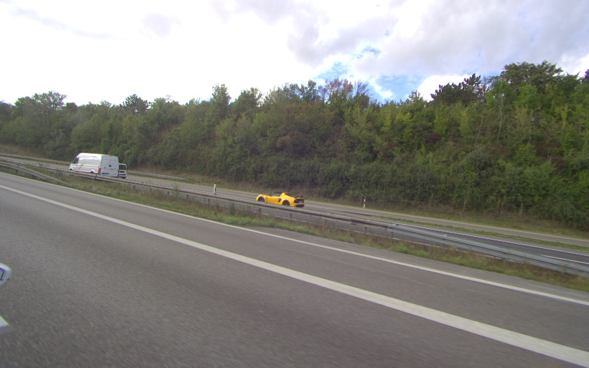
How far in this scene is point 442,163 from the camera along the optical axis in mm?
36806

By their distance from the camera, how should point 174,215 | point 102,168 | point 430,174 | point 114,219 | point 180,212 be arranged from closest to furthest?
point 114,219 < point 174,215 < point 180,212 < point 102,168 < point 430,174

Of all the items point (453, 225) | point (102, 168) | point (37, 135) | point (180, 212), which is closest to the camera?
point (180, 212)

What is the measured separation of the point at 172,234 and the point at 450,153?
38387 millimetres

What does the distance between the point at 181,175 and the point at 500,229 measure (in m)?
44.0

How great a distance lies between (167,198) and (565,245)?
25.2 m

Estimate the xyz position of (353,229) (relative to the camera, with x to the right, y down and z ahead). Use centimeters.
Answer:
(258, 161, 1360)

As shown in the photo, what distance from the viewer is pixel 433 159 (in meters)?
38.9

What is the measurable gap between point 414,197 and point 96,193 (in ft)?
100

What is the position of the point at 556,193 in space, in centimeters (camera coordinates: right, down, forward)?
(2509, 6, 2914)

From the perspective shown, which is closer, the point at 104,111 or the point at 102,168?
the point at 102,168

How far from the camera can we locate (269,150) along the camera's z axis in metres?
45.4

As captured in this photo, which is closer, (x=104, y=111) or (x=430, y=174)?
(x=430, y=174)

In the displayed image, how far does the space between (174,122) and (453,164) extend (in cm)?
5459

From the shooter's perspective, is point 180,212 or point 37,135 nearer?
point 180,212

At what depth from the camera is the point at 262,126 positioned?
50.8 meters

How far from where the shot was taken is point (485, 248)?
1095 centimetres

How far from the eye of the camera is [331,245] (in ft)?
31.8

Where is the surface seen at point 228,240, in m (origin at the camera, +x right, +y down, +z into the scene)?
(-1.81, 1.26, 8.17)

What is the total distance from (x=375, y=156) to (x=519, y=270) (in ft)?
116

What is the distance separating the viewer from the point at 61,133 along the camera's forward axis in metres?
66.3

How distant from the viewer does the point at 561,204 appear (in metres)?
28.3

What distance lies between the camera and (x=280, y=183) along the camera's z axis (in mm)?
41585
